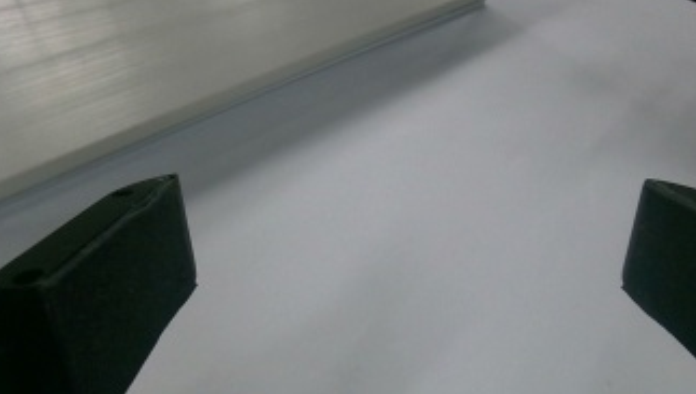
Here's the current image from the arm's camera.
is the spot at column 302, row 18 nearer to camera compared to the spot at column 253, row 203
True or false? False.
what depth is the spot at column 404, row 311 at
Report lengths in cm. 19.3 cm.
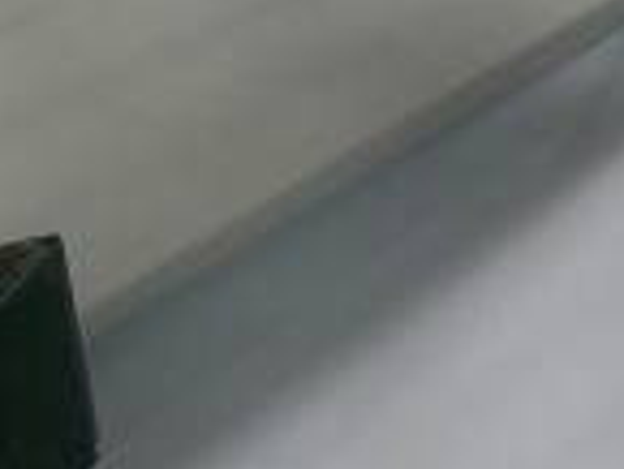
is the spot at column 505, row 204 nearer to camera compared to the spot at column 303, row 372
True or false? False.
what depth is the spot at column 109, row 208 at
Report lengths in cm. 24.9 cm.
